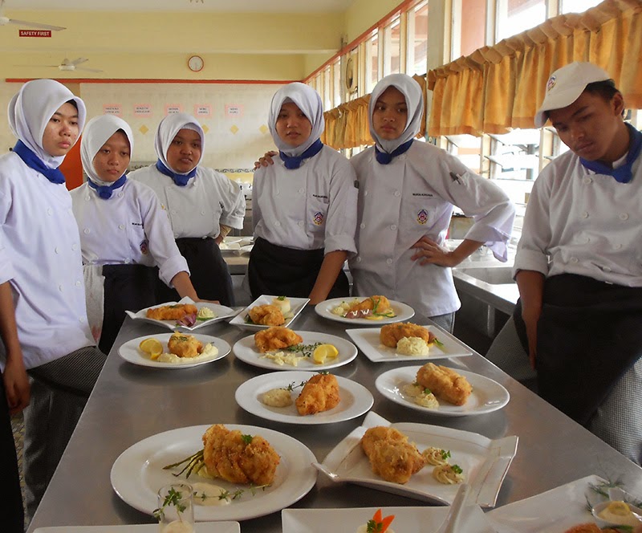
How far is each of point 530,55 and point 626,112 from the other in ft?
2.47

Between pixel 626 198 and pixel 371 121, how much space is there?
114 centimetres

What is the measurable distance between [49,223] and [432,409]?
5.24 ft

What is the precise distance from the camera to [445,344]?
162cm

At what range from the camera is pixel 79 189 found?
2621 millimetres

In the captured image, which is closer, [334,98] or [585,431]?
[585,431]

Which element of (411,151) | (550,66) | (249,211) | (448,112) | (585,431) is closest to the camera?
(585,431)

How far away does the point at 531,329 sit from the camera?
2.02m

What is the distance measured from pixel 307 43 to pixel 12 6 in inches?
151

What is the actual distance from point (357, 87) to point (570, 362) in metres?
6.22

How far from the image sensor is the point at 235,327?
6.17ft

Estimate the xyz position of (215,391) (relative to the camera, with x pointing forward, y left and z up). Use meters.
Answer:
(1.34, 0.25, -0.30)

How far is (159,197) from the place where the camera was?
300 centimetres

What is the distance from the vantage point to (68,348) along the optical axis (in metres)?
2.05

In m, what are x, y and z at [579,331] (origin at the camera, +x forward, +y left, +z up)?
(1.79, -0.82, -0.21)

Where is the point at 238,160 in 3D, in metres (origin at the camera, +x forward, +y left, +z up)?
(10.18, 1.49, 1.92)

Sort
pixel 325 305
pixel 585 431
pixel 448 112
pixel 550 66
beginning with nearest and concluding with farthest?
pixel 585 431 → pixel 325 305 → pixel 550 66 → pixel 448 112

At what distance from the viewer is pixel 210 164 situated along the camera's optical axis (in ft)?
33.1

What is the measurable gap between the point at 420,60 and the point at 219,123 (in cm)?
499

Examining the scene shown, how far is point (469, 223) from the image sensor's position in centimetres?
462

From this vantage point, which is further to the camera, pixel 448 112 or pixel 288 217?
pixel 448 112

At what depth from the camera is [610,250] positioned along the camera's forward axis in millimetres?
1849

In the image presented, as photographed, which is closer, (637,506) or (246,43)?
(637,506)
